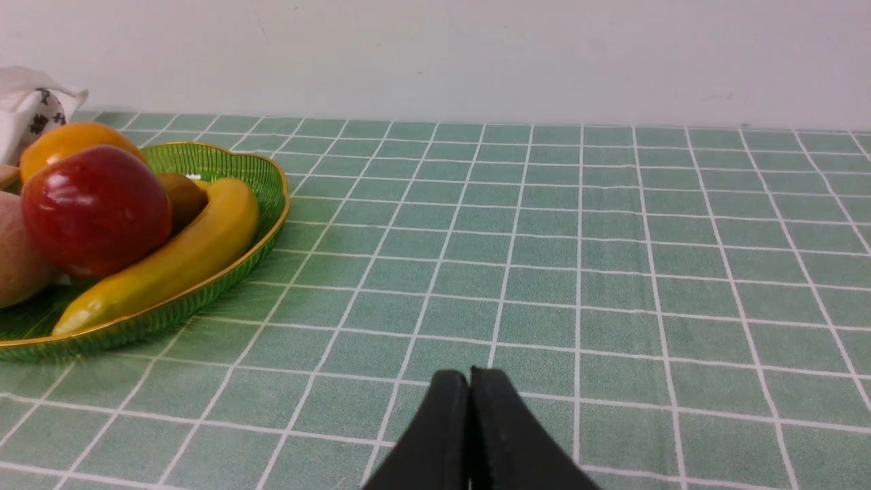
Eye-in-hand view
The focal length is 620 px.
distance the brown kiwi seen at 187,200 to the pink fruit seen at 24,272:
11cm
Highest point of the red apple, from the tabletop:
9cm
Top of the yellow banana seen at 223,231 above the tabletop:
4cm
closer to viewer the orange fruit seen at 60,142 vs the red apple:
The red apple
